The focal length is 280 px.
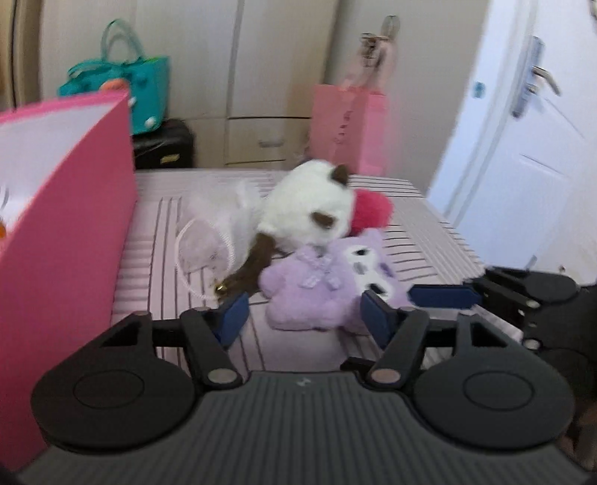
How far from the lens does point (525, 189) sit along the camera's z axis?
25.71 inches

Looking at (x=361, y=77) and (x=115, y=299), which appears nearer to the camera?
(x=115, y=299)

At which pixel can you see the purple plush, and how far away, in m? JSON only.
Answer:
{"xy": [321, 287], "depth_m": 0.173}

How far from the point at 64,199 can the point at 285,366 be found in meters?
0.154

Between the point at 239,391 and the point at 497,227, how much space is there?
92.4cm

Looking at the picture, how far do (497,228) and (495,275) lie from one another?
0.739 m

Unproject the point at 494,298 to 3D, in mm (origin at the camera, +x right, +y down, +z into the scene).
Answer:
(129, 45, 151)

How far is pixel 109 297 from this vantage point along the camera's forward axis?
0.500ft

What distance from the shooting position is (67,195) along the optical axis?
3.82 inches

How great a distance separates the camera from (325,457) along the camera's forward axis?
37 millimetres

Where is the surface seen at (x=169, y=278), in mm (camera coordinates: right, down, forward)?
(-98, 36, 190)

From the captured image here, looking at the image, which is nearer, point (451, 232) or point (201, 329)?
point (201, 329)

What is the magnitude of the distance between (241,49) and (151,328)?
96.4 cm

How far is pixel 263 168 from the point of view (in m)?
1.128

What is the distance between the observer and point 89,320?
4.48 inches

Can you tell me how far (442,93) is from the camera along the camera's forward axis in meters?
0.489

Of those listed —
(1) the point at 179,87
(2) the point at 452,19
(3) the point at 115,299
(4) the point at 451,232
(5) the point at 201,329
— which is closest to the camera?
(5) the point at 201,329

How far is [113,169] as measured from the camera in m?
0.169
